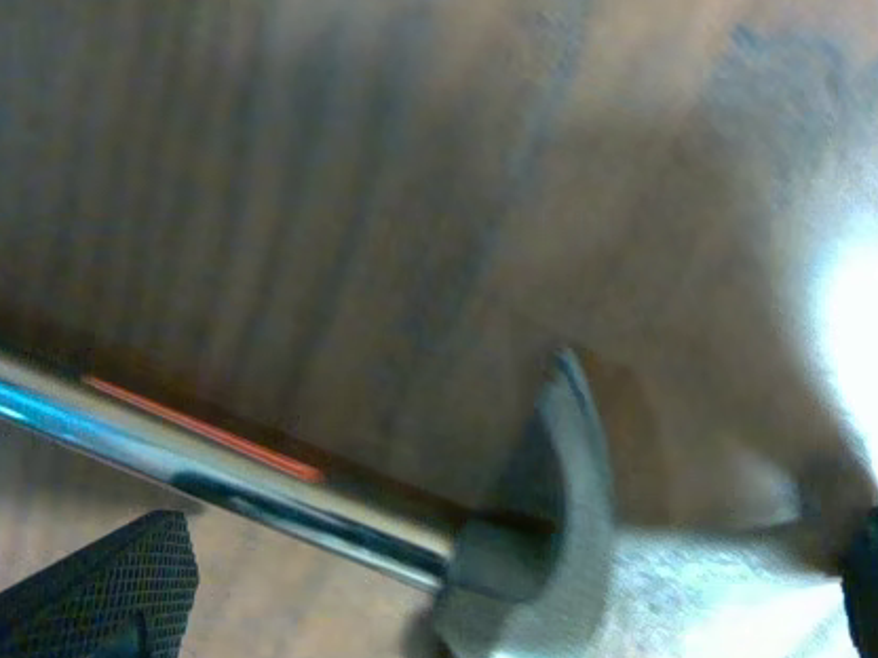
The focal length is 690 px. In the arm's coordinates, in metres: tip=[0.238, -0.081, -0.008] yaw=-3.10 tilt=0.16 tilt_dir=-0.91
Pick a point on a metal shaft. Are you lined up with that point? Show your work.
Metal shaft: pixel (389, 530)
Going straight down, the gripper lands at: (492, 570)
Offset right in the image ≈ -0.015 m
Offset up in the image ≈ 0.006 m
Image right, in the arm's axes = (cos(yaw), sin(yaw)) = (cos(-3.10), sin(-3.10)) = (-0.999, -0.042)
Image up, in the arm's axes = (-sin(yaw), cos(yaw)) = (0.042, -0.999)
Move = offset right · image right + offset up · image up = -0.015 · (-0.999, -0.042) + 0.006 · (0.042, -0.999) = (0.015, -0.005) m
Target = tip + move = (0.238, -0.081) + (0.015, -0.005) = (0.253, -0.086) m
Distance to move = √(0.015² + (-0.005)²) = 0.016 m
Lined up (within 0.02 m)? 0.016 < 0.02, so yes
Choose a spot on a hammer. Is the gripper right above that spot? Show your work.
Hammer: pixel (511, 562)
Going straight down, the gripper lands at: (492, 570)
Offset right in the image ≈ 0.003 m
Offset up in the image ≈ 0.004 m
Image right, in the arm's axes = (cos(yaw), sin(yaw)) = (cos(-3.10), sin(-3.10)) = (-0.999, -0.042)
Image up, in the arm's axes = (-sin(yaw), cos(yaw)) = (0.042, -0.999)
Move = offset right · image right + offset up · image up = 0.003 · (-0.999, -0.042) + 0.004 · (0.042, -0.999) = (-0.003, -0.004) m
Target = tip + move = (0.238, -0.081) + (-0.003, -0.004) = (0.235, -0.085) m
Distance to move = √((-0.003)² + (-0.004)²) = 0.005 m
Lined up (within 0.02 m)? 0.005 < 0.02, so yes
